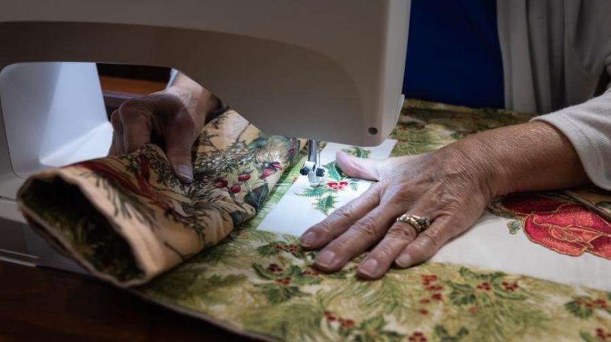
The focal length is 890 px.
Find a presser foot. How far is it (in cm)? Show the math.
Location: (313, 165)
Edge pixels: (311, 140), (315, 184)
Span in the image = sqrt((315 - 311)**2 + (184 - 140)**2) = 44 px
Real span ~ 3.2 cm
Distance from the camera = focal length * real span / span in the image = 890 * 3.2 / 44 = 64.7 cm
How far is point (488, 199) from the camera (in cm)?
61.9
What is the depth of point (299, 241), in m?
0.576
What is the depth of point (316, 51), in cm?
53.9
